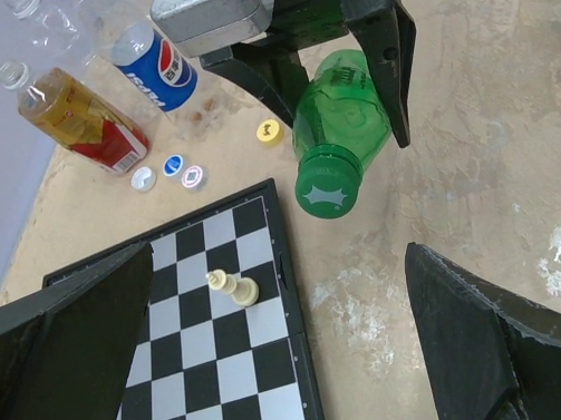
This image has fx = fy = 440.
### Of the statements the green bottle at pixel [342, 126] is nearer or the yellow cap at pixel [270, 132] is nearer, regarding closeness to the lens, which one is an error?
the yellow cap is nearer

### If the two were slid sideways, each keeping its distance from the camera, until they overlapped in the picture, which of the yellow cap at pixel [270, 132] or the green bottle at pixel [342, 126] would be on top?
the green bottle

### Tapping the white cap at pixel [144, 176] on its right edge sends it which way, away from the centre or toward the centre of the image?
away from the centre

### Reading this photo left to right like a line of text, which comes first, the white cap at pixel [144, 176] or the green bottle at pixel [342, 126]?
the white cap

